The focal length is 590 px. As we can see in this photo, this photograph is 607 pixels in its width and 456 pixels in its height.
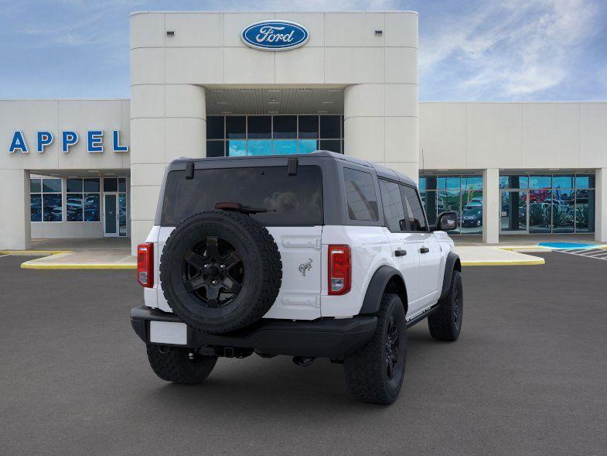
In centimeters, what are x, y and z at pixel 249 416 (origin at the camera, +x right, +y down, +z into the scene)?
(-42, 146, 454)

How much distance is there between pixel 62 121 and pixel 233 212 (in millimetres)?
21699

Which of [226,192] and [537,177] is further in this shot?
[537,177]

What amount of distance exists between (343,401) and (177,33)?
696 inches

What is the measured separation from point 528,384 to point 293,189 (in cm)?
285

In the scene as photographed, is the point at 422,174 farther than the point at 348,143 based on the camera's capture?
Yes

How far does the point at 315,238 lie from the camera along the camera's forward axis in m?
4.28

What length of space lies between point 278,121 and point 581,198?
1874 cm

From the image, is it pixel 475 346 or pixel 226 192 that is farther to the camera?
pixel 475 346

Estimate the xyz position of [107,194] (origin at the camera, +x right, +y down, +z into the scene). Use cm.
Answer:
(-1087, -185, 3253)

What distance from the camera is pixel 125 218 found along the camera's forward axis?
3274 cm

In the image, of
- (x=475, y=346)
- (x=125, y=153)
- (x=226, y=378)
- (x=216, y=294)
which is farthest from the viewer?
(x=125, y=153)

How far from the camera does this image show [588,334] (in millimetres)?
7498

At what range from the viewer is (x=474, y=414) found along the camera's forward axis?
4.52 m

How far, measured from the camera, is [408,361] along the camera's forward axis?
6187mm

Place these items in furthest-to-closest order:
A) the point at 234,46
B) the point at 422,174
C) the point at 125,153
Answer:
1. the point at 422,174
2. the point at 125,153
3. the point at 234,46

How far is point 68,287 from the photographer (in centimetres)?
1250

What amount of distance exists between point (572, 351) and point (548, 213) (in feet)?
93.9

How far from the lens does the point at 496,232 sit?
25818 millimetres

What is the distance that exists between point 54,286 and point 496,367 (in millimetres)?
9939

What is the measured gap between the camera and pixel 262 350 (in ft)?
14.1

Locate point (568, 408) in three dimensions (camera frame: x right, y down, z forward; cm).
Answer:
(211, 143, 466)

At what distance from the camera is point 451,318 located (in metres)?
7.01
